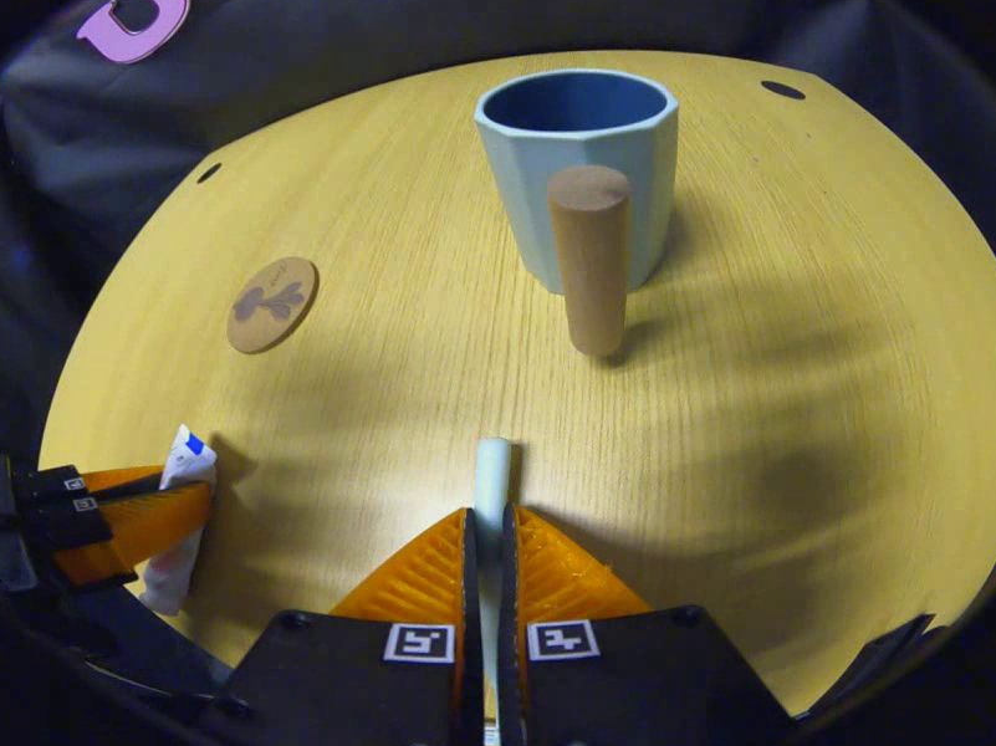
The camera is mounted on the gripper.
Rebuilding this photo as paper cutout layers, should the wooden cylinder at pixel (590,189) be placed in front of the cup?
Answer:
yes
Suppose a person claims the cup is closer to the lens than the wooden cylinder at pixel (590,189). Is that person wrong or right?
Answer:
wrong
